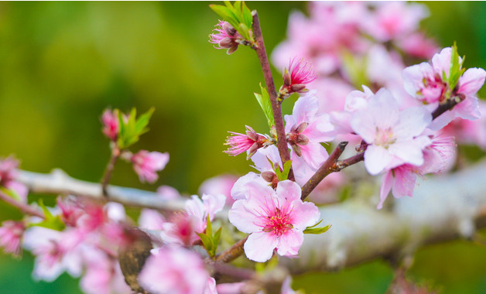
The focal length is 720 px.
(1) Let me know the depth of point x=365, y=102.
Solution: Approximately 291 mm.
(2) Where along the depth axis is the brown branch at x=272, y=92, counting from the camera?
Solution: I'd say 295 mm.
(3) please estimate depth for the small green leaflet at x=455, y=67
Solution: That's 298 mm.
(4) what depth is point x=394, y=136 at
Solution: 286 mm, roughly.
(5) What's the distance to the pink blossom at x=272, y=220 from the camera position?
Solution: That's 311 mm.
